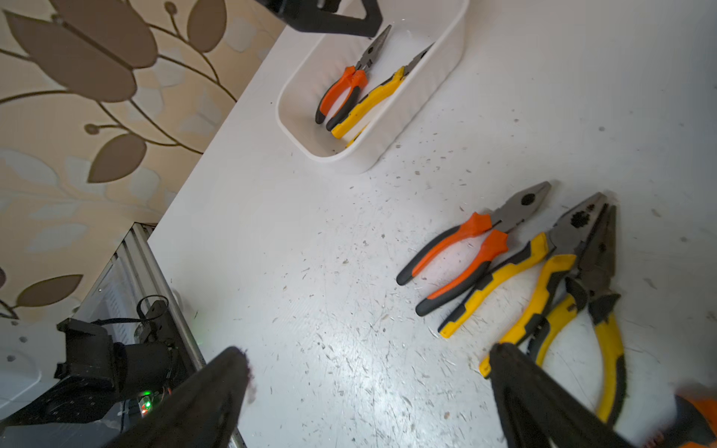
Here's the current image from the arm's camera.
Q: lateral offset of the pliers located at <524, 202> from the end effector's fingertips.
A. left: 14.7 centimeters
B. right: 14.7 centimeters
B
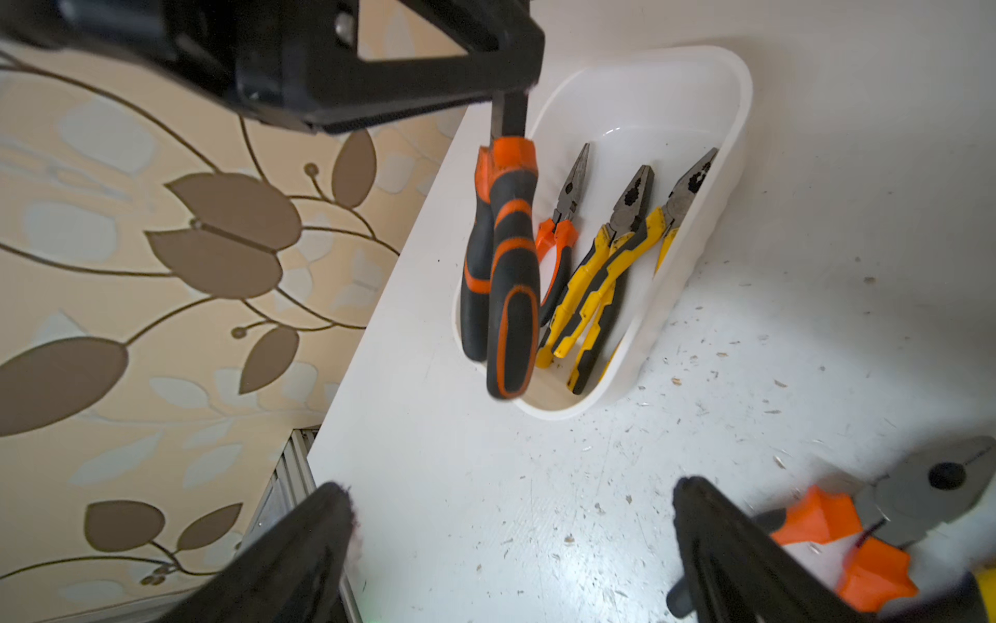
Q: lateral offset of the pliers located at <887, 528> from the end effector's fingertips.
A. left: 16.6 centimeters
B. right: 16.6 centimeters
B
